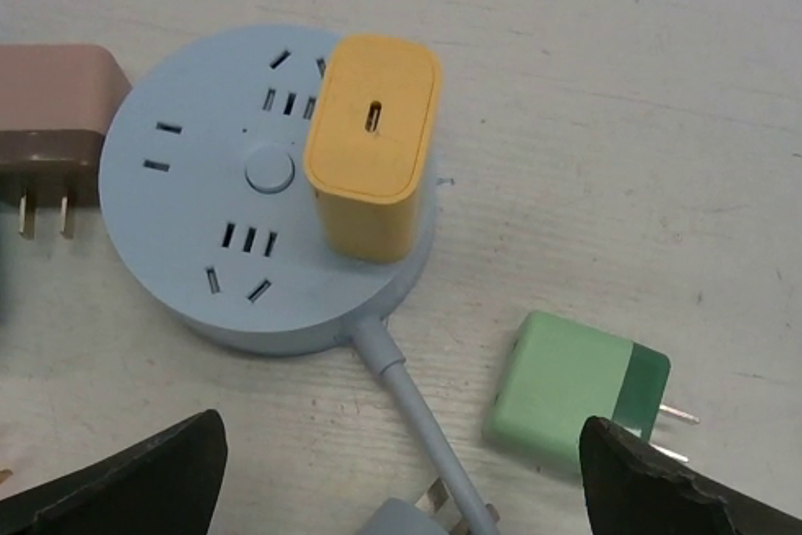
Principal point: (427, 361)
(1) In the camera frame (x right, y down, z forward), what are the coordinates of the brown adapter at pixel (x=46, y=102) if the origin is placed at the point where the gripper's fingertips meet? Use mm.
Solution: (-109, -95, 42)
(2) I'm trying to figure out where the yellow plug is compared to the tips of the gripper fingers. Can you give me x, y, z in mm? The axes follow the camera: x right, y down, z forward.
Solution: (-7, -64, -4)
